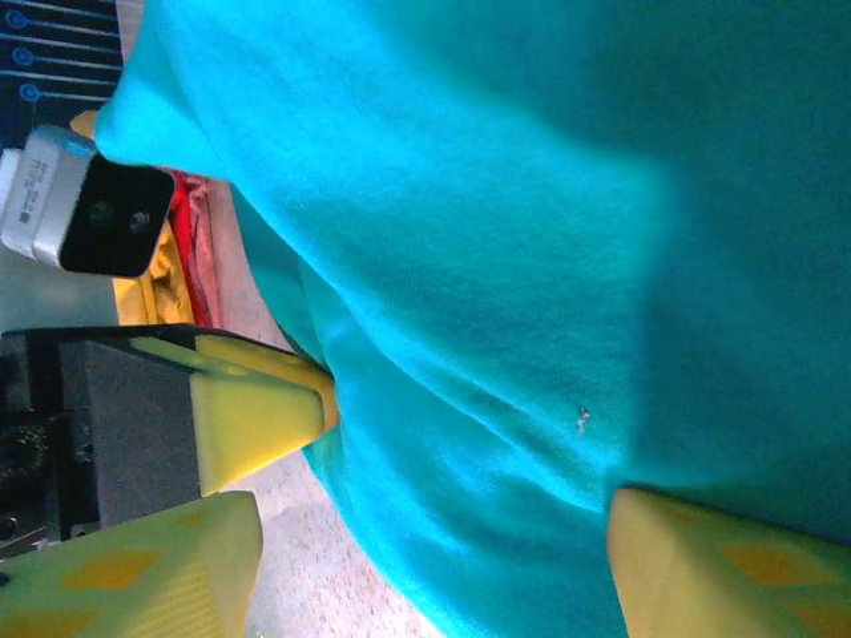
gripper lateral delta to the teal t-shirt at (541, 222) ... Right: 0.018 m.
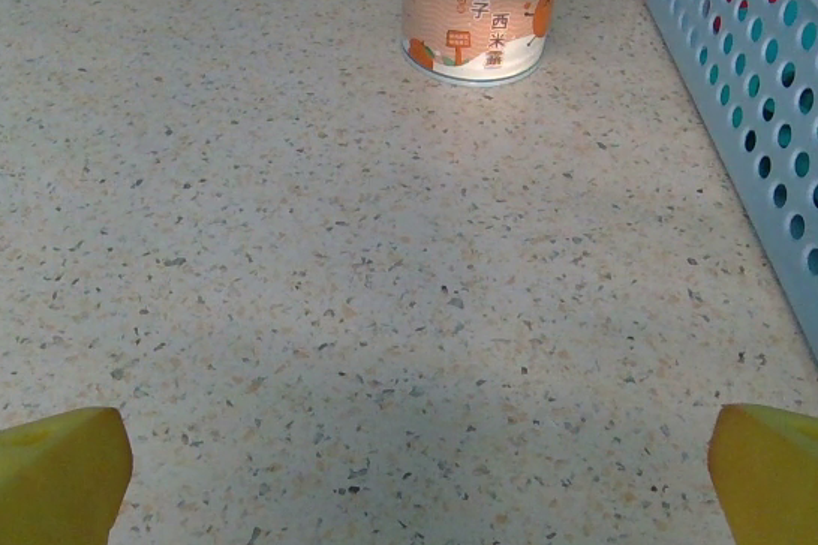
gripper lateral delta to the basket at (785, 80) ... Right: 0.134 m.
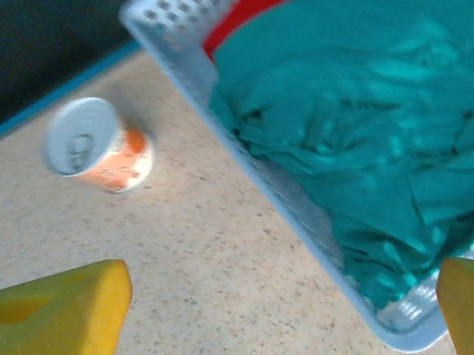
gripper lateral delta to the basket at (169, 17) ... Left: 0.106 m.
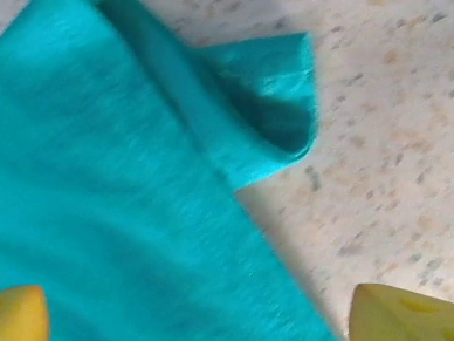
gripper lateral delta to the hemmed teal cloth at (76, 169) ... Left: 0.042 m.
